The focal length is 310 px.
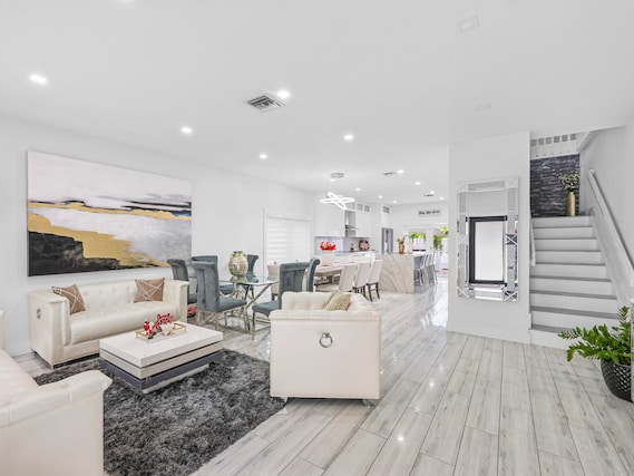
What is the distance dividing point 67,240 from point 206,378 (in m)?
2.61

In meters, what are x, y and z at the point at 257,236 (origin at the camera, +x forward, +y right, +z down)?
(6.73, -1.29, -0.02)

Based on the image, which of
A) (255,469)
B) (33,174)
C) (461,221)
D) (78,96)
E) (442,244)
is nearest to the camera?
(255,469)

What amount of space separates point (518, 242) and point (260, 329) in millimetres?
3674

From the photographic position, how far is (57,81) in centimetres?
267

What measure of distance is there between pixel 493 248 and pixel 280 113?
10.7ft

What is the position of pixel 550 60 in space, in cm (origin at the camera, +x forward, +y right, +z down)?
(253, 183, -139)

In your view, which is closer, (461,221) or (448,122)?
(448,122)

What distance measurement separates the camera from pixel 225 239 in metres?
5.95

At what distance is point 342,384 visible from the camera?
2.39 meters

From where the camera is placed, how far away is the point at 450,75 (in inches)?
107

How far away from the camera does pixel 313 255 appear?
856 centimetres

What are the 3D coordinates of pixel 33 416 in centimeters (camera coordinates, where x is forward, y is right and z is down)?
(115, -108, 68)

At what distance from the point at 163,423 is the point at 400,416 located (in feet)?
5.61

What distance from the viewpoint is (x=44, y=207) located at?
140 inches

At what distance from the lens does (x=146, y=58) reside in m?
2.39

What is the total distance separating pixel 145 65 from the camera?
8.15 ft

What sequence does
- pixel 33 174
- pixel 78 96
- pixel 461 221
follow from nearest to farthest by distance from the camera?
pixel 78 96
pixel 33 174
pixel 461 221

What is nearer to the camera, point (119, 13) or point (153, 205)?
point (119, 13)

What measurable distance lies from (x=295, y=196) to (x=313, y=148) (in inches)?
125

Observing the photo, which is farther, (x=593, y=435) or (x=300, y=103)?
(x=300, y=103)

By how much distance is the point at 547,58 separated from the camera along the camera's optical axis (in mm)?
2497

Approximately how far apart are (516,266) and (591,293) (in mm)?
1253
